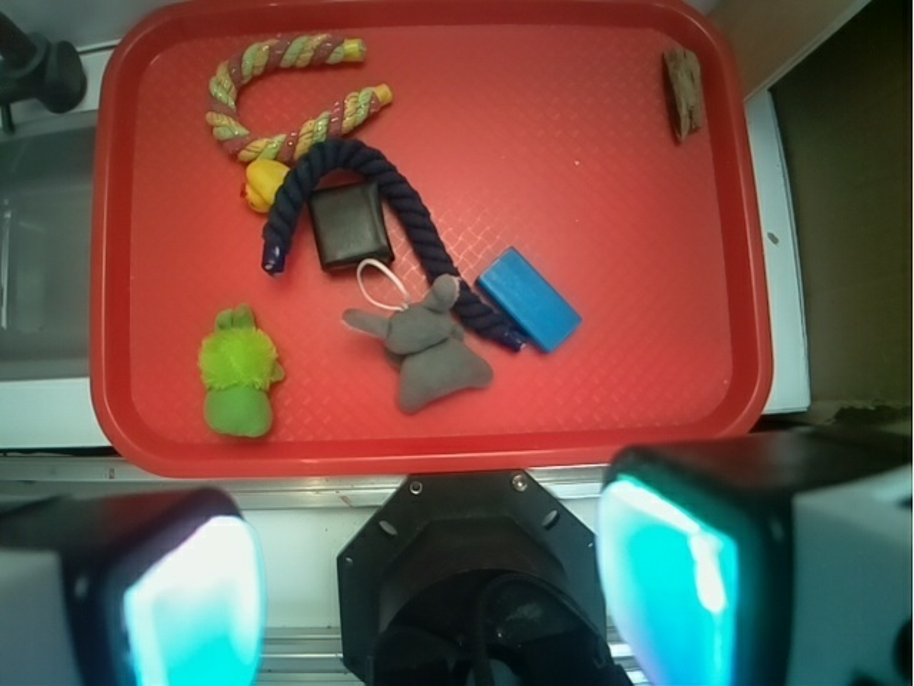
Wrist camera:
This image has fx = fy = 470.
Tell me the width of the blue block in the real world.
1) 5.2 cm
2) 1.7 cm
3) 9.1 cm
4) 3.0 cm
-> 4
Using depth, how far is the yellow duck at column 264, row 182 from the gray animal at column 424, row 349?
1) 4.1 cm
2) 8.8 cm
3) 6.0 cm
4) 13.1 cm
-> 4
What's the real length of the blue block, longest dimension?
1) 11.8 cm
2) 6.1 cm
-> 2
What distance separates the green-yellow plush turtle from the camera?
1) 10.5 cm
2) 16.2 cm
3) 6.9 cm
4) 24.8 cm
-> 4
